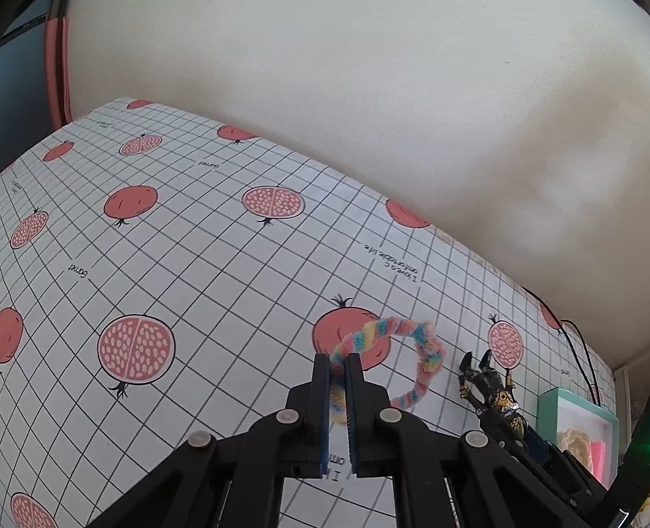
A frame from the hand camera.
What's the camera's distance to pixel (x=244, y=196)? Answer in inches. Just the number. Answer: 12.3
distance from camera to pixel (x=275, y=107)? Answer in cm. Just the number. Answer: 43.1
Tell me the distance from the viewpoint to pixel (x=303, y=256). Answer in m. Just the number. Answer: 0.277
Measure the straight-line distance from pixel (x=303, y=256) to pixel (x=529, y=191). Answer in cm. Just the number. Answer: 34.6
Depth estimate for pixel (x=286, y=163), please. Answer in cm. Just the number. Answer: 37.4
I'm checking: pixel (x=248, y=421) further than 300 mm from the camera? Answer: No
